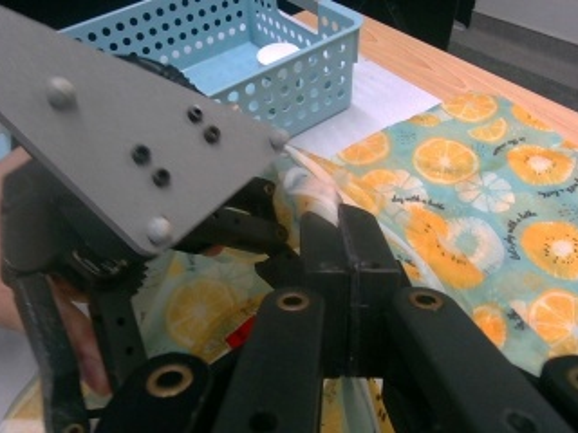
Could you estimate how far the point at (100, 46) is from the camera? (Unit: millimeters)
Roughly 407 mm from the viewpoint.
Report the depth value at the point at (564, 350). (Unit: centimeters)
Roughly 21.4 cm from the viewpoint.
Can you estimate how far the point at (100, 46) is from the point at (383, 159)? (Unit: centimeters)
Approximately 31.4 cm.
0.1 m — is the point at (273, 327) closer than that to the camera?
yes
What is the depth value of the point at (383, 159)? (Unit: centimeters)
The point at (383, 159) sits about 32.1 cm away.
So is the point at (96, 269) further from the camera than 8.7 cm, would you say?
yes
